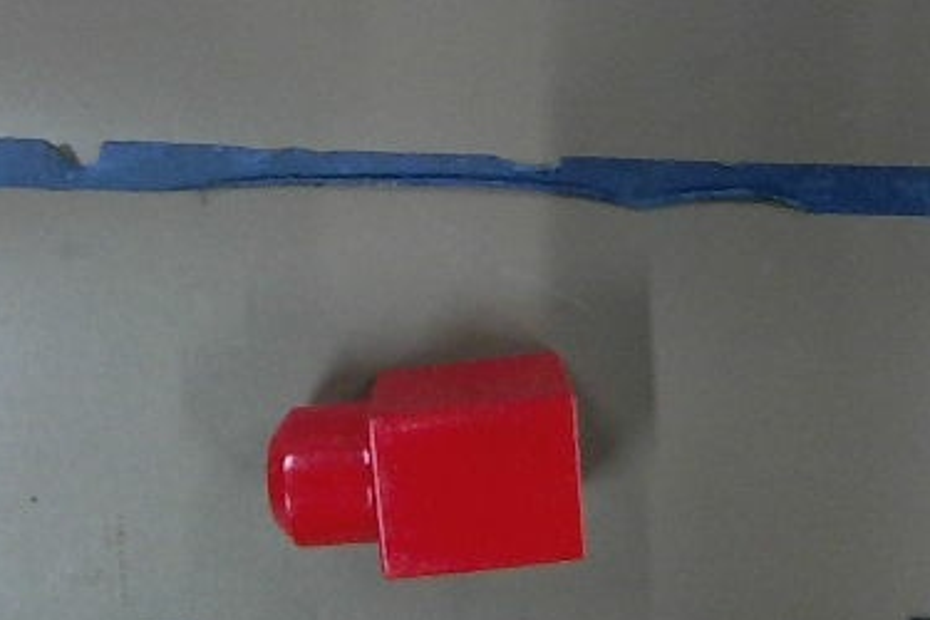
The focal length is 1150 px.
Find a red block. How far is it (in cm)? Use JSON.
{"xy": [452, 469], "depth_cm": 20.3}
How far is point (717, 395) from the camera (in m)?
0.236
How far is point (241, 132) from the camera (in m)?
0.224
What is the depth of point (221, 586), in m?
0.240
